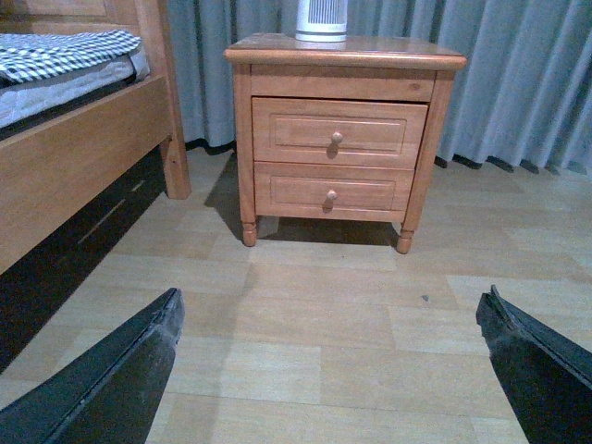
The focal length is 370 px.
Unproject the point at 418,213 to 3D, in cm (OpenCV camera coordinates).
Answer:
(28.9, -3.3, 86.9)

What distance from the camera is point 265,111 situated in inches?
30.30

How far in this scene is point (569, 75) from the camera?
117.0 cm

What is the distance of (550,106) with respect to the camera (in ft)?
4.053

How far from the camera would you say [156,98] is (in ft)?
2.981

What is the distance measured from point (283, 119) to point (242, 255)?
1.170ft

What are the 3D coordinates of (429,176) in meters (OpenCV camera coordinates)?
(0.299, -0.114, 0.822)

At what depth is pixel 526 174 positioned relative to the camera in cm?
142.9

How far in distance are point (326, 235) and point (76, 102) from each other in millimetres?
652

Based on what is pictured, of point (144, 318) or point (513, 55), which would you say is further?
point (513, 55)

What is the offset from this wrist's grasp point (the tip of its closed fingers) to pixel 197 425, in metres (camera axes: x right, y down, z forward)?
(-0.159, 0.283, 0.460)

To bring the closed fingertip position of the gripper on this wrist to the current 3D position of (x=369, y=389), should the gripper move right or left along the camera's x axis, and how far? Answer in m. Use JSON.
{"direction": "right", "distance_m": 0.116}

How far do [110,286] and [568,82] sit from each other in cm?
146.6

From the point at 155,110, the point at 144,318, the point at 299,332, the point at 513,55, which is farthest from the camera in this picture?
the point at 513,55

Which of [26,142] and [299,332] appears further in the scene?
[299,332]

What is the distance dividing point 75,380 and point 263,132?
0.760m

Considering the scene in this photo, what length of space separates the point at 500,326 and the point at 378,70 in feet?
2.363

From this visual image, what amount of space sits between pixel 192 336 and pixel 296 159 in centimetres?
42.4

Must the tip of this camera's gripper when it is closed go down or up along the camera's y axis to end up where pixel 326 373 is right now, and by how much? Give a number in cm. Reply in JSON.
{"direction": "down", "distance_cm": 23.6}

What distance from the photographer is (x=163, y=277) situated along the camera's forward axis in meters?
0.855

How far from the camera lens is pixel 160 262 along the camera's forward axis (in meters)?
0.902

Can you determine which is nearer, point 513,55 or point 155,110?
point 155,110

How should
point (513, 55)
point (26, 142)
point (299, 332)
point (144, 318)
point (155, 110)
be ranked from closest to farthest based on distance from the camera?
point (144, 318), point (26, 142), point (299, 332), point (155, 110), point (513, 55)

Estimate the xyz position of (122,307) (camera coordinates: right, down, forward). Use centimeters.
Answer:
(-35.9, 16.6, 76.1)

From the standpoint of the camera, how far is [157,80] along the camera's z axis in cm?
90.5

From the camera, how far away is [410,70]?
718 mm

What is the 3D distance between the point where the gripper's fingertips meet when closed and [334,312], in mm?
701
